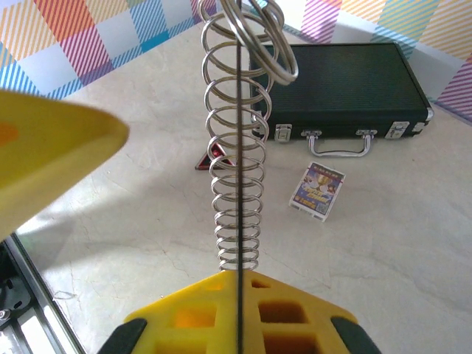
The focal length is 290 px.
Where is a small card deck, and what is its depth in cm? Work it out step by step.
Location: (317, 192)
Edge pixels: (300, 181), (335, 198)
Size in pixels = sqrt((335 - 300)**2 + (198 - 181)**2) = 39 px
Physical size ~ 6.0 cm
Depth = focal length * physical size / size in pixels = 290 * 6.0 / 39 = 44.6 cm
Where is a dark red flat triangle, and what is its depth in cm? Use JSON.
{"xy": [214, 156], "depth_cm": 49.4}
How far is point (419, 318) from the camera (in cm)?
36.7
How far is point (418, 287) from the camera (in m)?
0.39
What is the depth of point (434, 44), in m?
0.53
